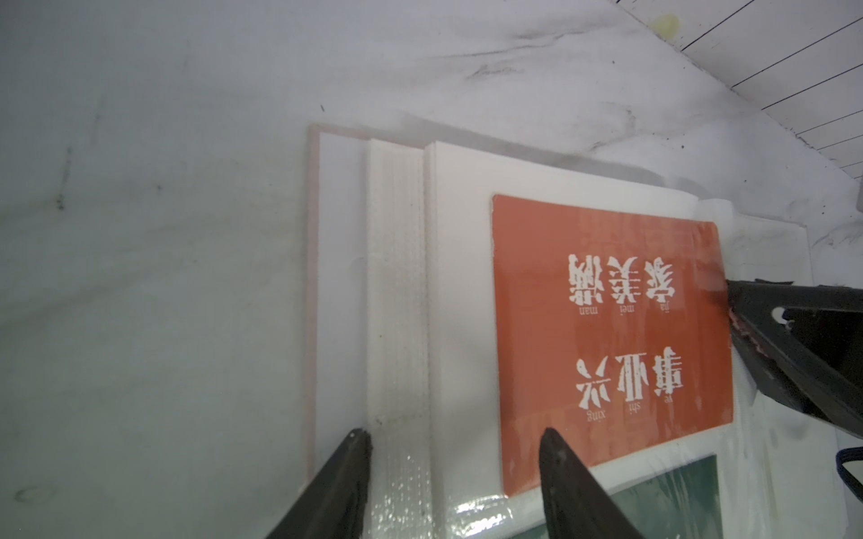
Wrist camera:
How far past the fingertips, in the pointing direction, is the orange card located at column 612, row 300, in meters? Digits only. 0.050
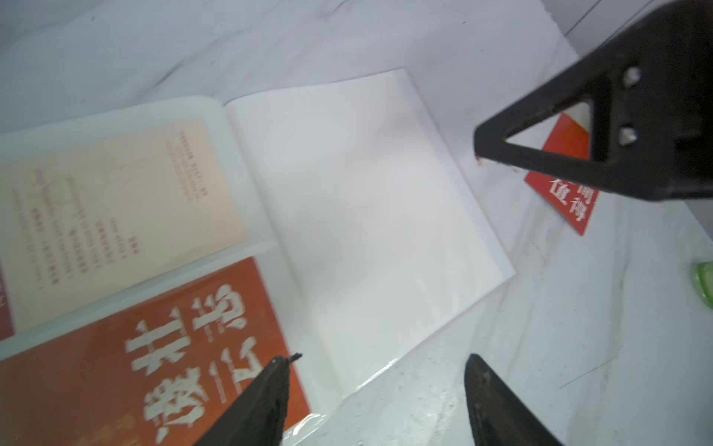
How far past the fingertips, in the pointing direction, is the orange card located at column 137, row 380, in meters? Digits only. 0.021
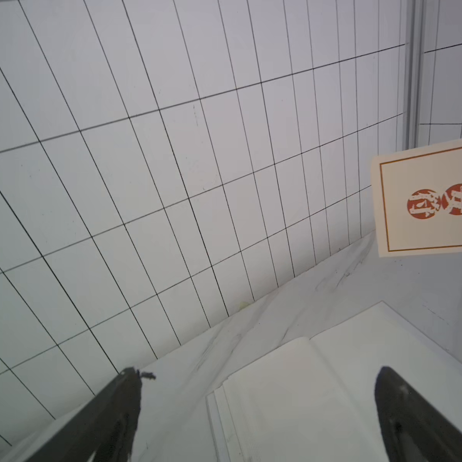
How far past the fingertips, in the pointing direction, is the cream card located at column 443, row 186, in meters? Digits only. 0.157
